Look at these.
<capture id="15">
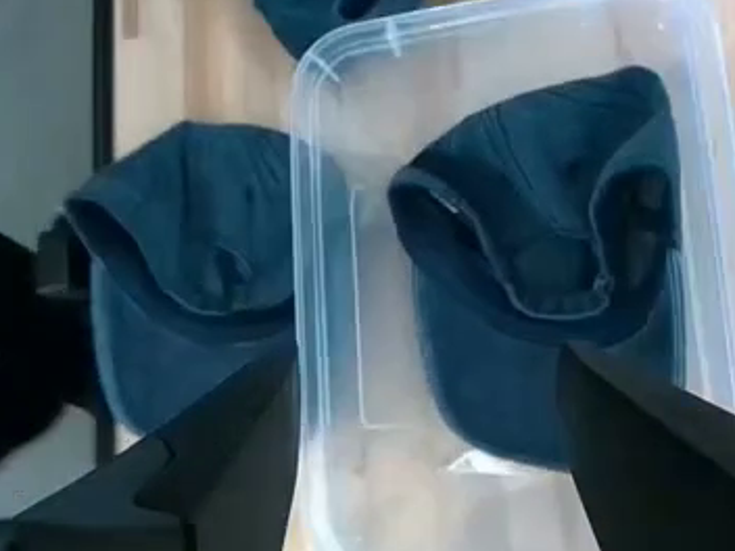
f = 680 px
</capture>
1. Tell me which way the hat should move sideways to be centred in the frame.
right
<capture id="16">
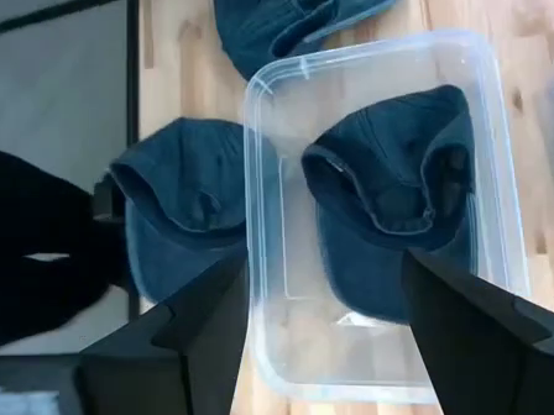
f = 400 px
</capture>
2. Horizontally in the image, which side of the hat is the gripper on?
right
